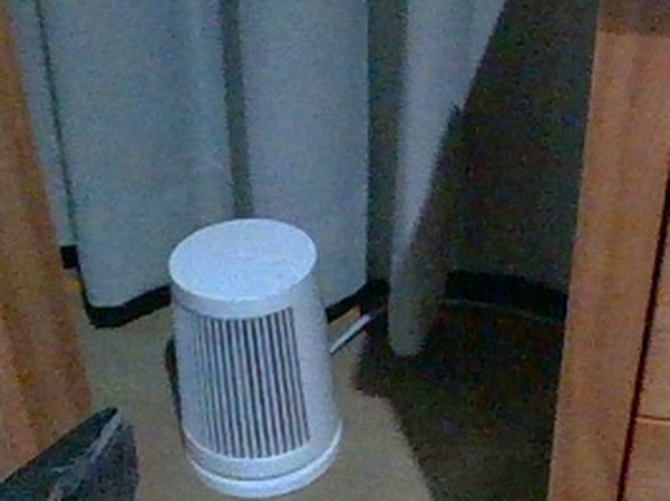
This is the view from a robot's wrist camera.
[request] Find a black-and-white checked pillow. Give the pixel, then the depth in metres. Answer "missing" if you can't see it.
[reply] missing
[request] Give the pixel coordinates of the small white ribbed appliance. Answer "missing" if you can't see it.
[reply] (255, 356)
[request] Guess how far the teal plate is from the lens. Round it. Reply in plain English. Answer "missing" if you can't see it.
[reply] missing
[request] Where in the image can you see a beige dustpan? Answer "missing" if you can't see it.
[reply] missing
